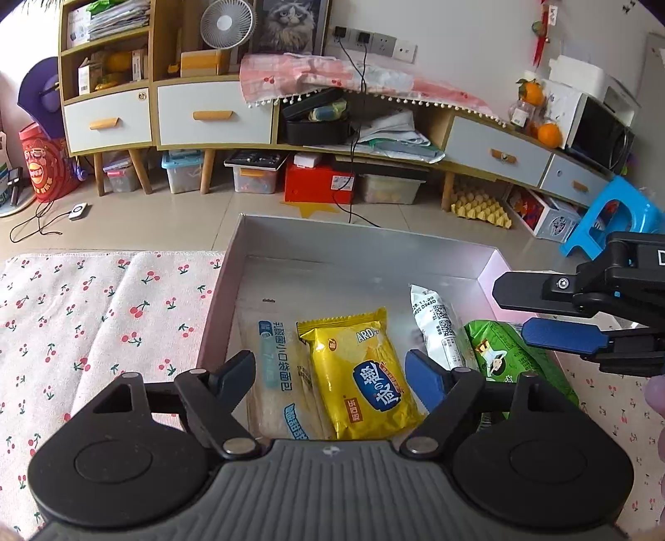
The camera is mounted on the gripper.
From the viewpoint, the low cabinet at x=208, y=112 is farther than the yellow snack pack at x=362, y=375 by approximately 21.4 inches.
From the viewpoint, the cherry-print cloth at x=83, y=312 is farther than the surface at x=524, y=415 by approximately 5.0 inches.
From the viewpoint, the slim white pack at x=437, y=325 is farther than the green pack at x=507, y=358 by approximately 1.3 inches.
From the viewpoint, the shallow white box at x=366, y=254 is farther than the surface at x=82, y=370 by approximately 4.3 inches.
